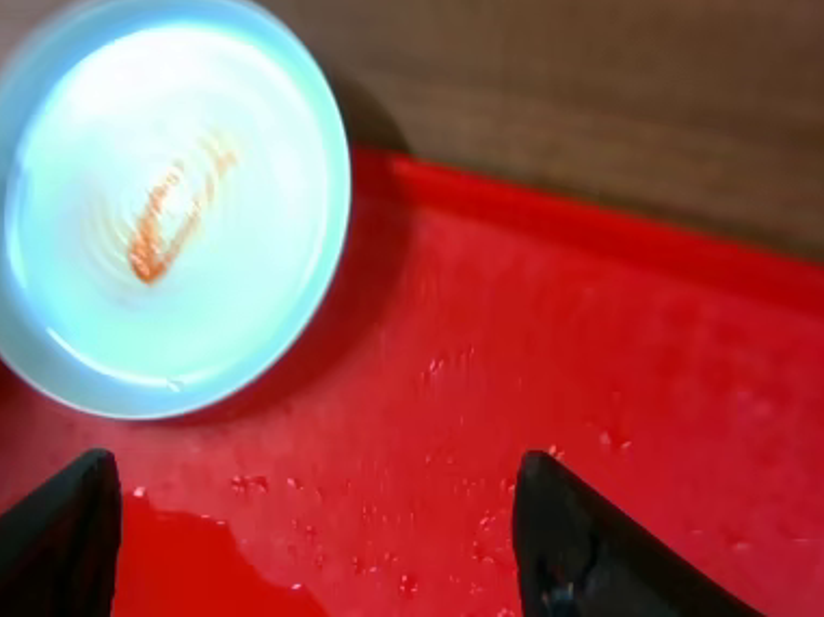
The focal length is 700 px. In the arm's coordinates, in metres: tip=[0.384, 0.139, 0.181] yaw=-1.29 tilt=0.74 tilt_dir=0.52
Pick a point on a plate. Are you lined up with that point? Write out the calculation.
Plate: at (150, 193)
Spot straight below the gripper: (417, 451)
Offset right in the picture ≈ -0.116 m
Offset up in the picture ≈ 0.108 m
Picture right, in the arm's axes = (cos(yaw), sin(yaw)) = (cos(-1.29), sin(-1.29)) = (0.277, -0.961)
Picture up, in the arm's axes = (-sin(yaw), cos(yaw)) = (0.961, 0.277)
Move = offset right · picture right + offset up · picture up = -0.116 · (0.277, -0.961) + 0.108 · (0.961, 0.277) = (0.072, 0.141) m
Goal = tip + move = (0.384, 0.139) + (0.072, 0.141) = (0.456, 0.280) m
Length of the move = √(0.072² + 0.141²) = 0.158 m
Lined up (within 0.02 m)? 0.158 ≥ 0.02, so no
